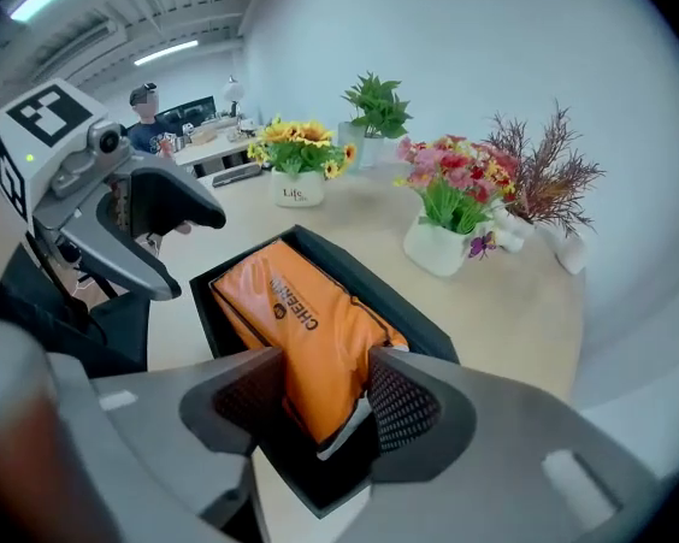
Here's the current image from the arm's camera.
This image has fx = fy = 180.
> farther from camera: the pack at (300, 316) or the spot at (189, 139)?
the spot at (189, 139)
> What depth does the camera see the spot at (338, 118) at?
approx. 84.3cm
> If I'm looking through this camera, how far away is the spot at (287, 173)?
approx. 31.8cm
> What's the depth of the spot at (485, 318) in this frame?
approx. 22.4cm
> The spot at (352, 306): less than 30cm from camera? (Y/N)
Y
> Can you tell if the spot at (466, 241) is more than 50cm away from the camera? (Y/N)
N
